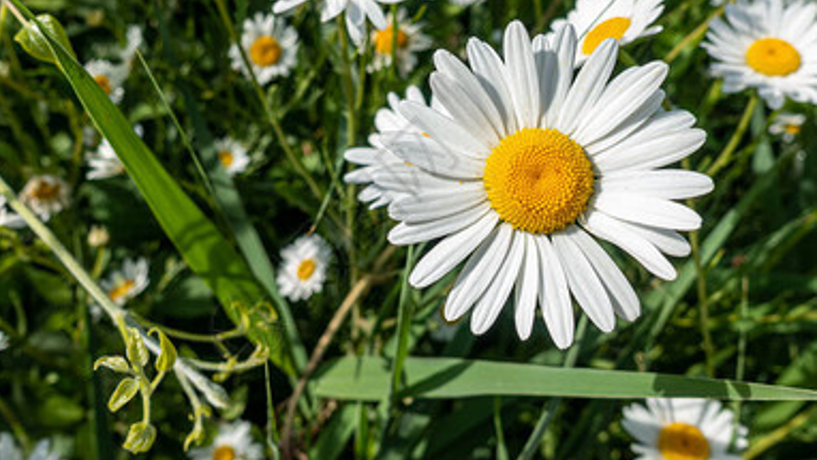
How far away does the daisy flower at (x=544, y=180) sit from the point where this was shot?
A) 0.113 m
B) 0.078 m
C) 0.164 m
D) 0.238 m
C
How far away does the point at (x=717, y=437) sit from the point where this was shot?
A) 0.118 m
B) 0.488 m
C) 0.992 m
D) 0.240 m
D
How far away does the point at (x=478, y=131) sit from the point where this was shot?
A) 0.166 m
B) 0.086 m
A
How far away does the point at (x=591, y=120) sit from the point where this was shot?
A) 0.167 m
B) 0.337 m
A
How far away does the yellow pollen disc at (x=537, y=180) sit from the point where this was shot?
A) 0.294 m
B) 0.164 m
B
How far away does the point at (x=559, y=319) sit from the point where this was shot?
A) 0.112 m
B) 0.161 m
B
